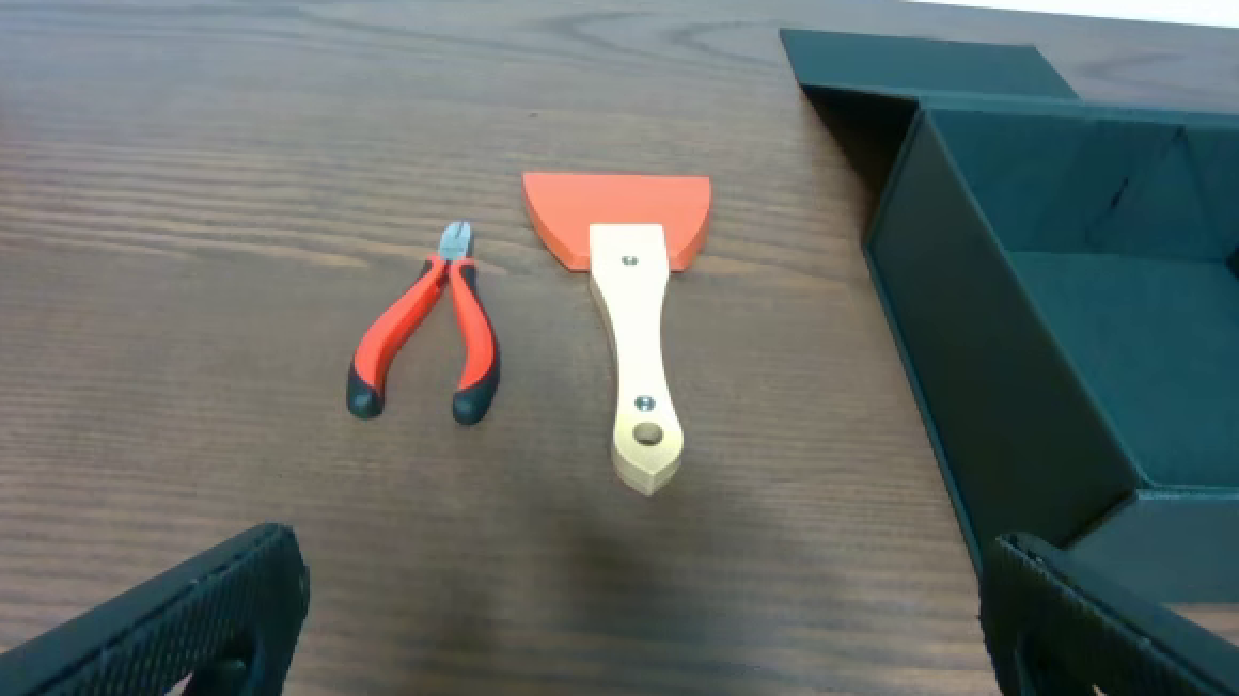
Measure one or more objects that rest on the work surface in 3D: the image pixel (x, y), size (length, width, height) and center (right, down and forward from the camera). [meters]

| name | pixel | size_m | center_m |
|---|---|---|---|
| orange scraper | [629, 233] | [0.168, 0.088, 0.019] | [0.001, -0.016, 0.291] |

